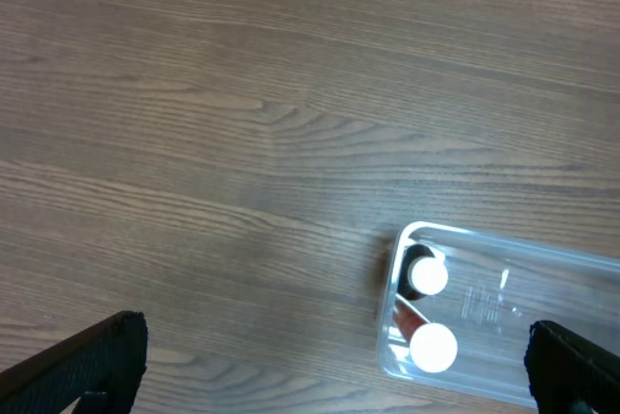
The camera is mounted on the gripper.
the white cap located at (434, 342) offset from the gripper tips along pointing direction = 6 inches.
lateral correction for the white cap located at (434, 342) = Right.
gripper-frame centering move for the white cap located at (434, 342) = 3 inches to the right and 6 inches down.
